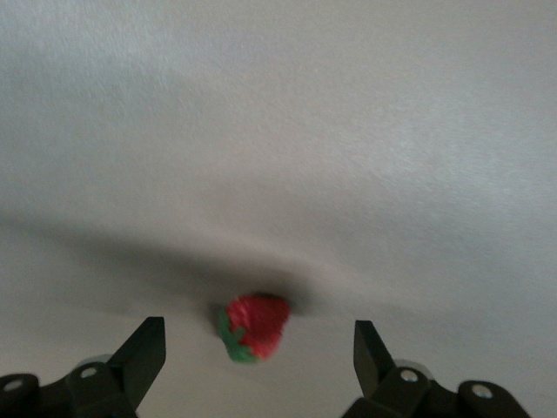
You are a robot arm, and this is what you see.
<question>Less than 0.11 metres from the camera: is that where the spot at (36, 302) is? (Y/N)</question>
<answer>N</answer>
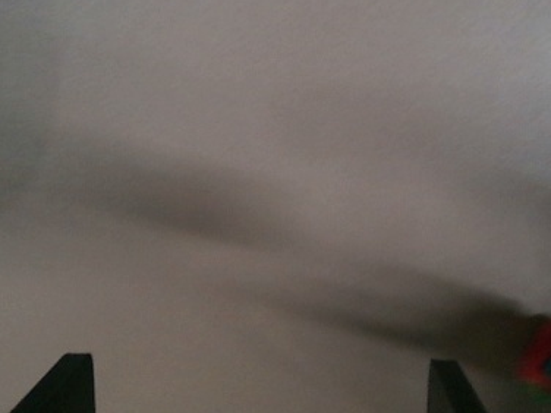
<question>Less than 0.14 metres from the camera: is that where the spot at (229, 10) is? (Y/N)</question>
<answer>N</answer>
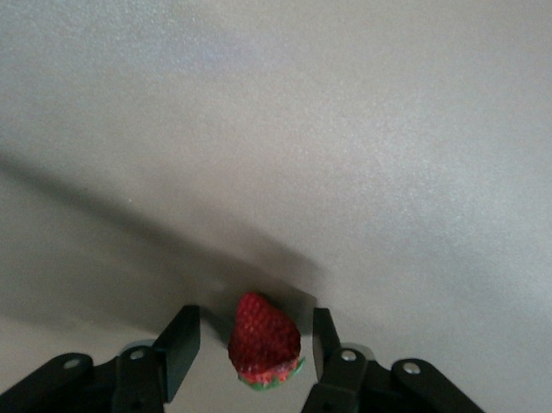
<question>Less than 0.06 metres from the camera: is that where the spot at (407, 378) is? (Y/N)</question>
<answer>N</answer>
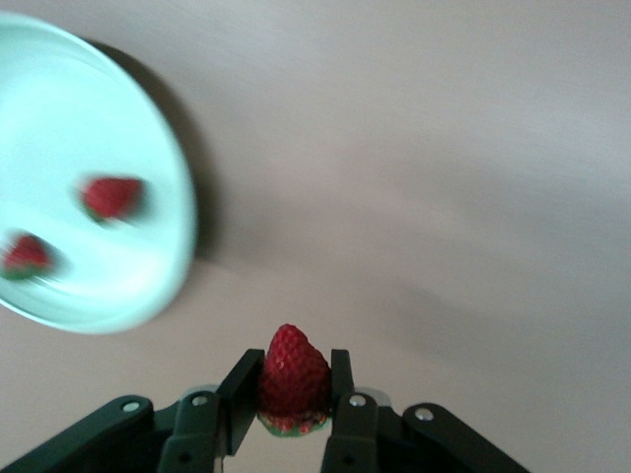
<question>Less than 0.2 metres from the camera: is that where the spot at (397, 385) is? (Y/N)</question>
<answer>N</answer>
